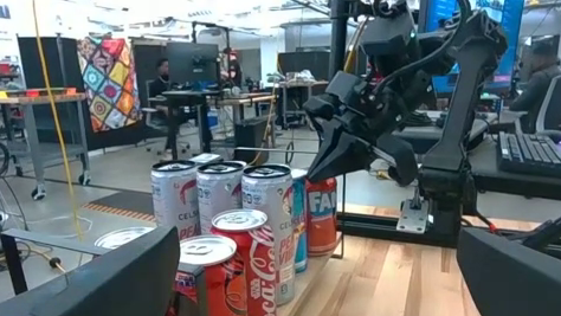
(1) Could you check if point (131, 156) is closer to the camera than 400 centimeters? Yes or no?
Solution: no
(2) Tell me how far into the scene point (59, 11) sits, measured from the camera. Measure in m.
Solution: Approximately 5.171 meters.
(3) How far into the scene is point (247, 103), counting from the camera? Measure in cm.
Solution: It's 502.3 centimeters away.
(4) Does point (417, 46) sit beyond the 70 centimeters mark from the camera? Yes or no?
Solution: no
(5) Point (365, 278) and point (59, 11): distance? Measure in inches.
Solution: 232.9 inches or so.
